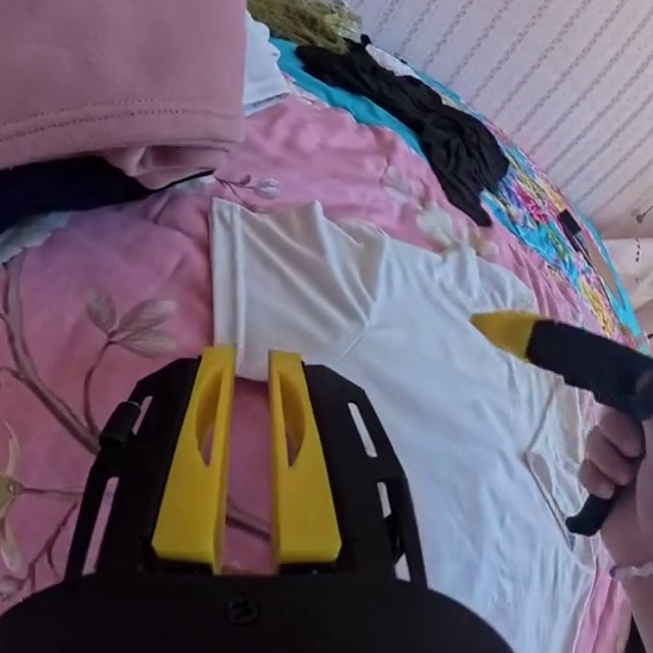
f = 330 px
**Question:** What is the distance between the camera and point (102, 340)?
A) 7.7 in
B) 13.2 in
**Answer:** A

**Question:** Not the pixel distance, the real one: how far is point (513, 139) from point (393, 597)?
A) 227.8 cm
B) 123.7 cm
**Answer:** A

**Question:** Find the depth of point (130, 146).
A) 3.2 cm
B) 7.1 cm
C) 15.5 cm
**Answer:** C

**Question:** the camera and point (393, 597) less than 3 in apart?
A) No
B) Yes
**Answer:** B

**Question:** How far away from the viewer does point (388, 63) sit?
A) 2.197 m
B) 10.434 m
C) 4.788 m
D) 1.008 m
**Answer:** D

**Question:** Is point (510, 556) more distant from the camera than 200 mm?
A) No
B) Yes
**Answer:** B

